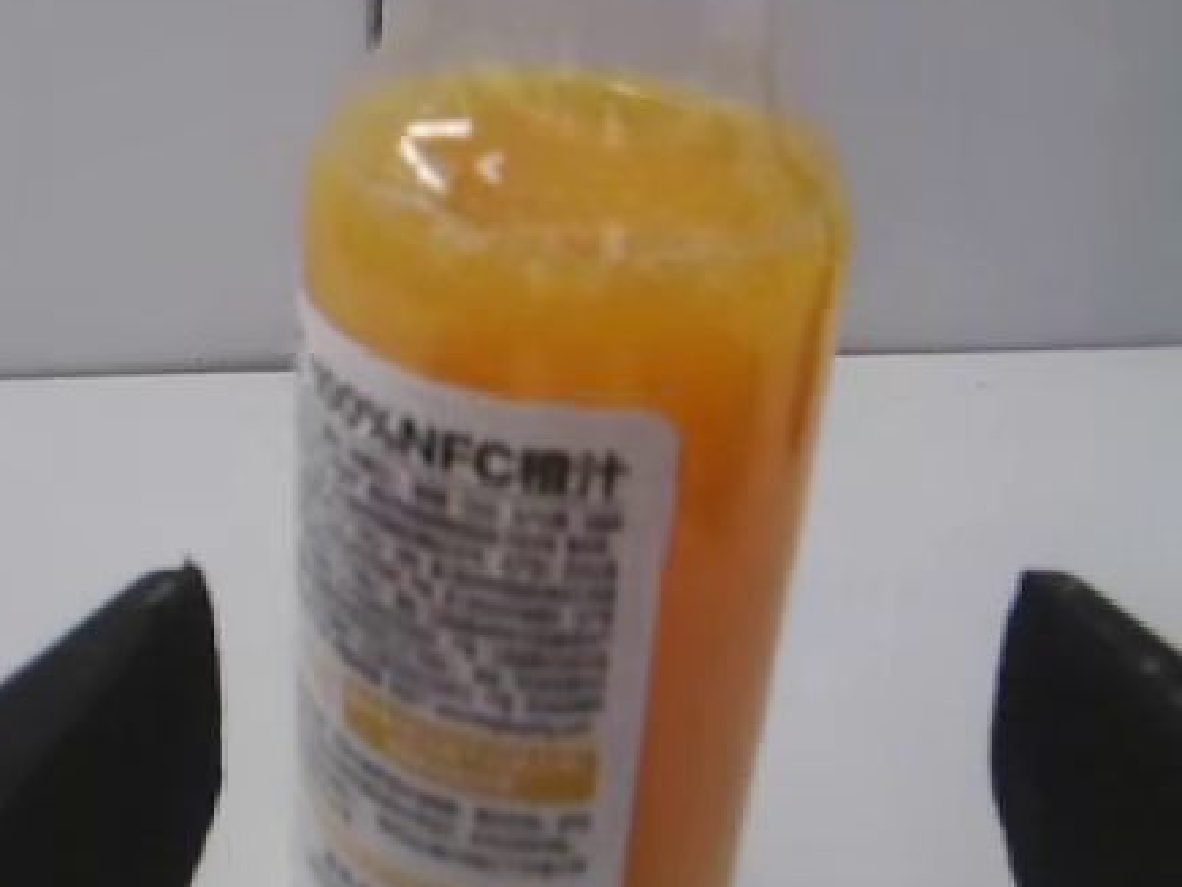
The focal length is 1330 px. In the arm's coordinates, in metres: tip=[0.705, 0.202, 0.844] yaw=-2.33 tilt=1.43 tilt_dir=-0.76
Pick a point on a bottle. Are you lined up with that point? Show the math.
Bottle: at (562, 516)
Where the gripper would land if lowered straight down: (600, 659)
Error right in the image ≈ -0.004 m
Error up in the image ≈ -0.004 m
Image right, in the arm's axes = (cos(yaw), sin(yaw)) = (cos(-2.33), sin(-2.33)) = (-0.688, -0.725)
Image up, in the arm's axes = (-sin(yaw), cos(yaw)) = (0.725, -0.688)
Move = error right × image right + error up × image up = -0.004 × (-0.688, -0.725) + (-0.004) × (0.725, -0.688) = (0.000, 0.006) m
New position = tip + move = (0.705, 0.202) + (0.000, 0.006) = (0.705, 0.208) m
Length of the move = √(0.000² + 0.006²) = 0.006 m
Lined up (within 0.02 m)? 0.006 < 0.02, so yes
